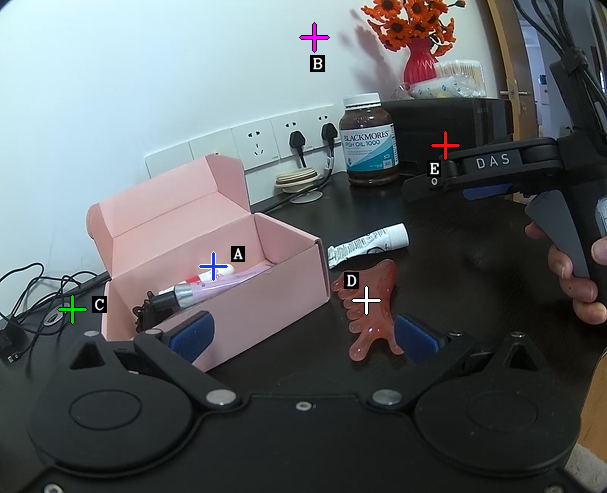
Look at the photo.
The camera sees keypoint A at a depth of 28.9 centimetres.
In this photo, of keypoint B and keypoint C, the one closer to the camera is keypoint C.
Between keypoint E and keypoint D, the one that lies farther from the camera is keypoint E.
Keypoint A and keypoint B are 57.4 centimetres apart.
